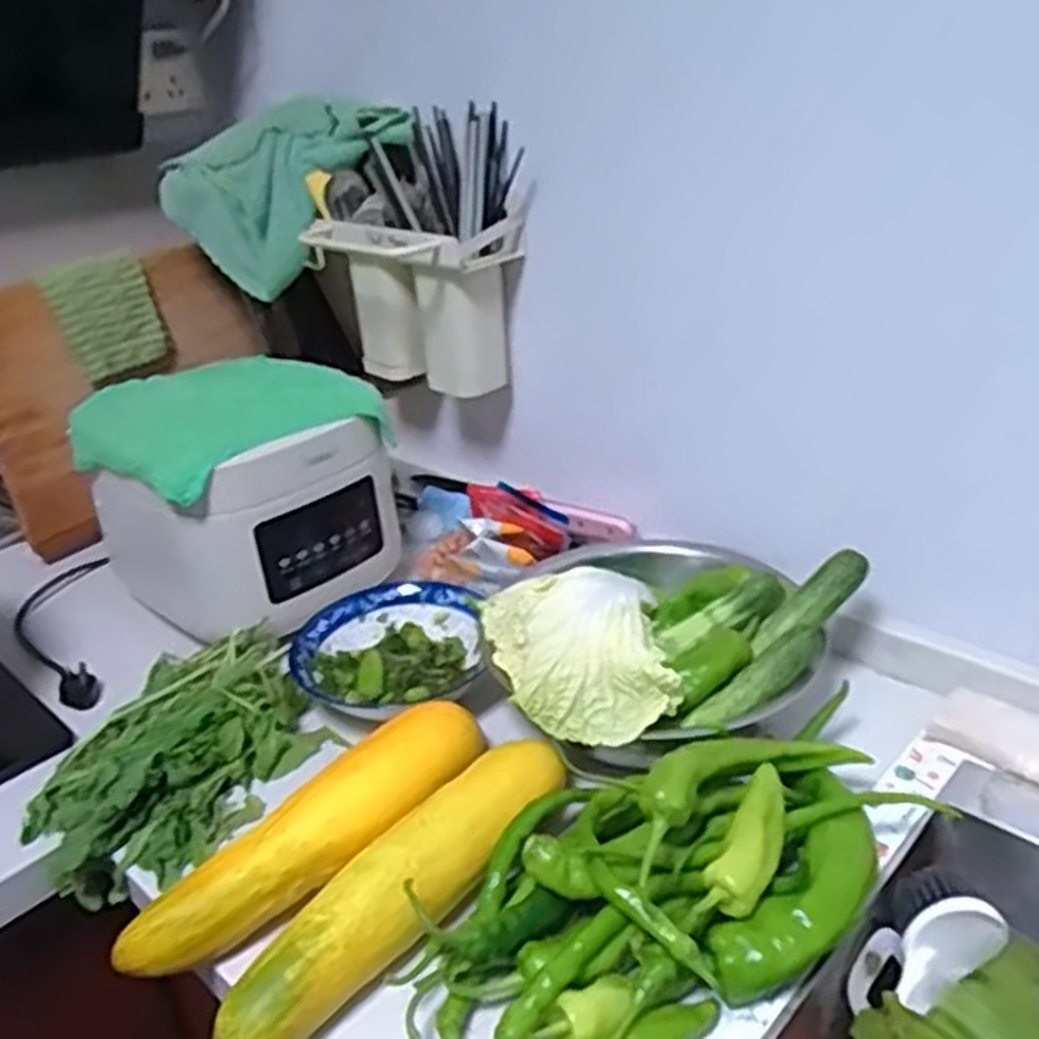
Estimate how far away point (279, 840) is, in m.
0.576
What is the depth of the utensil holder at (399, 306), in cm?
94.6
